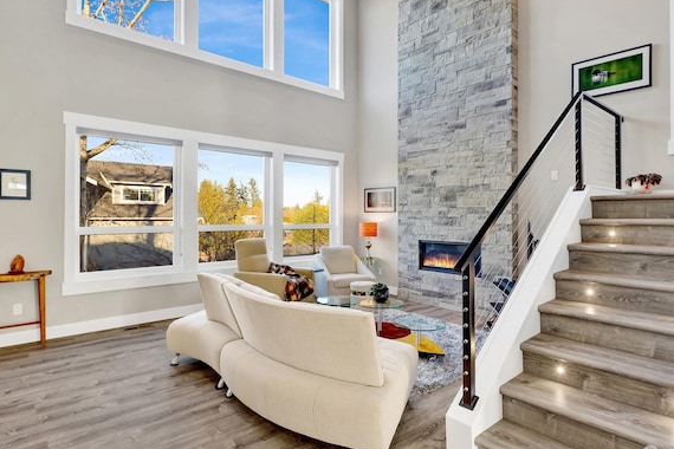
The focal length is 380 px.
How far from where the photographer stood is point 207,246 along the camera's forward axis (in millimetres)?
5562

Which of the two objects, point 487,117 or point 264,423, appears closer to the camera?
point 264,423

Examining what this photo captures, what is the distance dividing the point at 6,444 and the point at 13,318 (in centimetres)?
233

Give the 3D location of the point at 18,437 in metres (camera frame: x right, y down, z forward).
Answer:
(-1.95, 1.31, 2.40)

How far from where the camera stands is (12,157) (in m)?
4.11

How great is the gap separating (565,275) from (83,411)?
3438 millimetres

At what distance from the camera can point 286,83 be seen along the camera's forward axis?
6193 millimetres

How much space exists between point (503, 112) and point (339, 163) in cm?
296

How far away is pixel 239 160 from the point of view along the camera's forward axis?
5.91m

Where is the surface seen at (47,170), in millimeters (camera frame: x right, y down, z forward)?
(-3193, -597, 4315)

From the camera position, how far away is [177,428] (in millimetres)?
2463

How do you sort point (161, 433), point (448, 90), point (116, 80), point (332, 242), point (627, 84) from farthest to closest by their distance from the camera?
point (332, 242), point (448, 90), point (116, 80), point (627, 84), point (161, 433)

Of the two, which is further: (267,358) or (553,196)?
(553,196)

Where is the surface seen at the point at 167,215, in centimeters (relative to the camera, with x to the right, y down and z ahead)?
(-230, -12, 524)

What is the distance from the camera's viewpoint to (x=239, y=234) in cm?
588

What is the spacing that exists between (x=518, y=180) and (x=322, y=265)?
3806mm

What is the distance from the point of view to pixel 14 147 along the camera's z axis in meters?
4.12

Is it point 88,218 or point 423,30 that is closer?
point 88,218

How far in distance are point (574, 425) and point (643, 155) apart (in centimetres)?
345

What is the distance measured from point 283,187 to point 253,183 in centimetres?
48

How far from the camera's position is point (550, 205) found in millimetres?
4660

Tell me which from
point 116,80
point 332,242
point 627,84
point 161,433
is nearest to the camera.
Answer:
point 161,433

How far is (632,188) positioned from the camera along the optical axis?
11.4 feet
